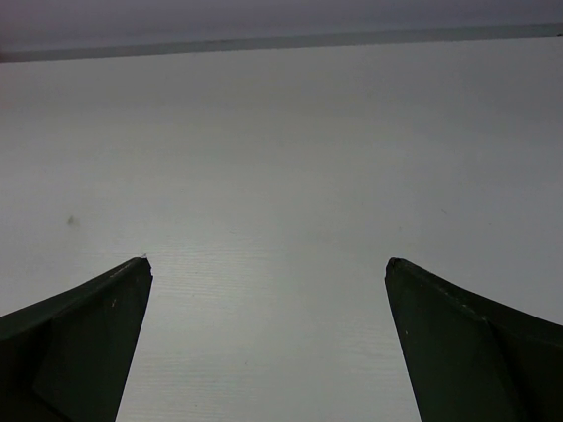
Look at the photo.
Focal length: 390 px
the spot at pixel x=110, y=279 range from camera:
12 cm
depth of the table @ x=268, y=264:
43 cm
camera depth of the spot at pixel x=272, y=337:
40 cm
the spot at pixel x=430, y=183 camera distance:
44 cm
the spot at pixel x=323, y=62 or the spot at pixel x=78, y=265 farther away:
the spot at pixel x=323, y=62
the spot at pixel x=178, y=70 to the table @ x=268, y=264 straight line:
30 cm
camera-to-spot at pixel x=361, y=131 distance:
48 cm
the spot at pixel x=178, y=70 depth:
54 cm
